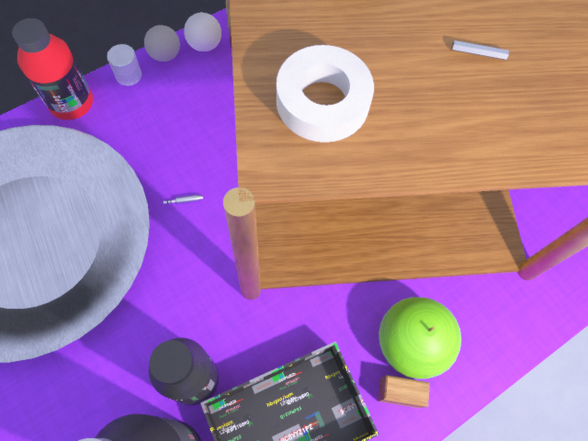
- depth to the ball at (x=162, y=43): 59.7 cm.
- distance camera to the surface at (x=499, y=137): 35.7 cm.
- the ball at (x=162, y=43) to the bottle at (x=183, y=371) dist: 37.9 cm.
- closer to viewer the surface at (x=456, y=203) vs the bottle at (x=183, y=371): The bottle at (x=183, y=371).
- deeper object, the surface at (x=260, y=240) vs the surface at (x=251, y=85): The surface at (x=260, y=240).
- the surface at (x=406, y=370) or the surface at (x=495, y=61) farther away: The surface at (x=406, y=370).
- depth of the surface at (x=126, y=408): 48.6 cm.
